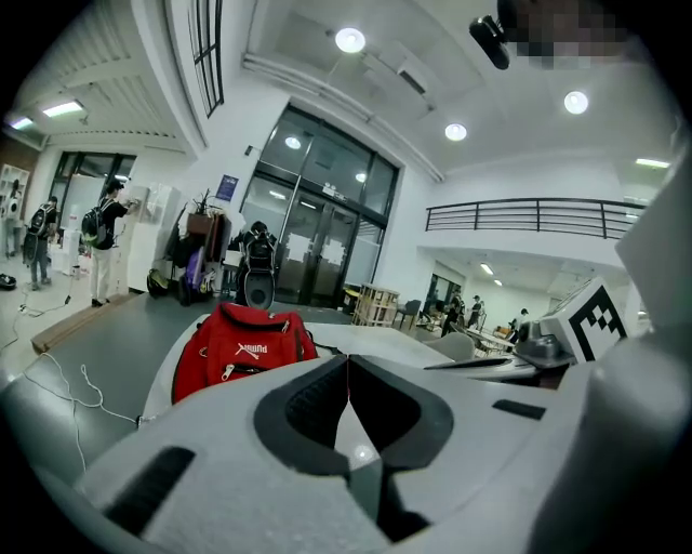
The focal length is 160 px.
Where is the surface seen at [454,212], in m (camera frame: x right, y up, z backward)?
(3.050, 1.758, -3.876)

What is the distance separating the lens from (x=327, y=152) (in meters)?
3.318

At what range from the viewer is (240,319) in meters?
0.383

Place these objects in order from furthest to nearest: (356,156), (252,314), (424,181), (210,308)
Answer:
(424,181)
(356,156)
(210,308)
(252,314)

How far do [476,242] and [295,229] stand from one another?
164.05 inches

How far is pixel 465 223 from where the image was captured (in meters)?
3.578

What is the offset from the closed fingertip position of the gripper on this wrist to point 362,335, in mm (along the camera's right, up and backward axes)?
(88, -270, -732)

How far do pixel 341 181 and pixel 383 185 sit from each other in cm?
136.9

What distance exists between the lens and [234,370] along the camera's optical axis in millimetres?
274

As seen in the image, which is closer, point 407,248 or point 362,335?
point 362,335

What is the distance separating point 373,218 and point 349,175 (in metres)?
1.234

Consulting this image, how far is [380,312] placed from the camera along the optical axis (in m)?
2.801

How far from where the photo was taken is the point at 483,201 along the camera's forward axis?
3125mm

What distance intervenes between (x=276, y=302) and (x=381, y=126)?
15.842ft

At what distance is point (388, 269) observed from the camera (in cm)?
423.8

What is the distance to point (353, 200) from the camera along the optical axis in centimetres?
375.5

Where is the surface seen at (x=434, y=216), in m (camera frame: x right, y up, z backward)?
(2.711, 1.791, -4.448)

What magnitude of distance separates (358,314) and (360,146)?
13.854 feet

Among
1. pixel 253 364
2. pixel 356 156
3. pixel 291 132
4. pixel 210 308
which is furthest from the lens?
pixel 356 156

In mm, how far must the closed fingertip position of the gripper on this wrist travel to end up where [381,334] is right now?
890

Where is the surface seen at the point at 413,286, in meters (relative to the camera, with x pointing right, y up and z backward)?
(2.139, -0.326, -4.857)

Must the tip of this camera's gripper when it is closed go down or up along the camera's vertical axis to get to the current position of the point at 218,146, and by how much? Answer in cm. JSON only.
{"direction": "up", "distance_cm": 234.7}

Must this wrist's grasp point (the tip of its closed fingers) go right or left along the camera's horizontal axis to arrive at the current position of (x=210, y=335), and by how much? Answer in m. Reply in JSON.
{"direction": "left", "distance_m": 0.356}

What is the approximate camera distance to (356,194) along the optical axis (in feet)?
12.691

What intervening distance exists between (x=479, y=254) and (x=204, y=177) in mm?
6112

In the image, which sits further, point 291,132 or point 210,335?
point 291,132

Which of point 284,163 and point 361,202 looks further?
point 361,202
